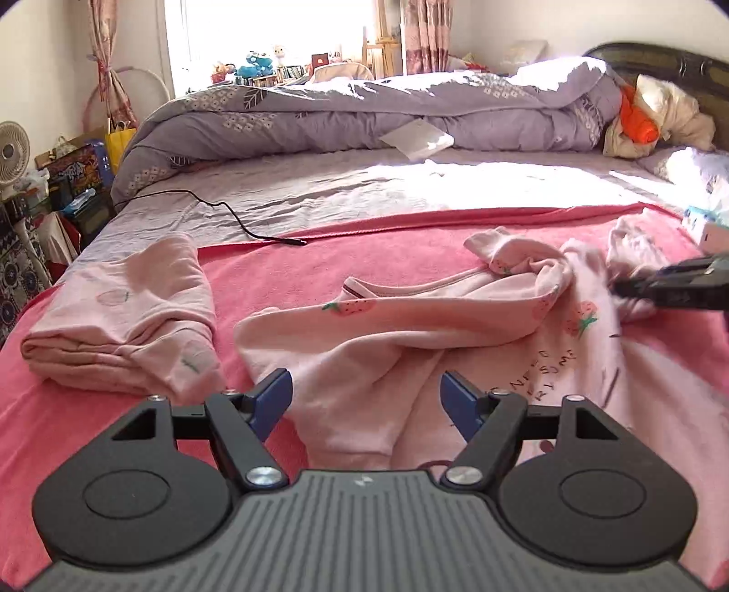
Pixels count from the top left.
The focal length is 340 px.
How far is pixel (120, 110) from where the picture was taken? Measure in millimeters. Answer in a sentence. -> The depth of pixel (120, 110) is 1580 millimeters.
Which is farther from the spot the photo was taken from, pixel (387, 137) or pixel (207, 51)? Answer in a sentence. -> For pixel (387, 137) versus pixel (207, 51), the deeper object is pixel (207, 51).
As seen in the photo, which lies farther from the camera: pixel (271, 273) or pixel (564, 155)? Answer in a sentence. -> Between pixel (271, 273) and pixel (564, 155), the object deeper in the scene is pixel (564, 155).
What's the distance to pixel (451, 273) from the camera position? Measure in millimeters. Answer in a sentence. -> The scene depth at pixel (451, 273) is 335 millimeters.
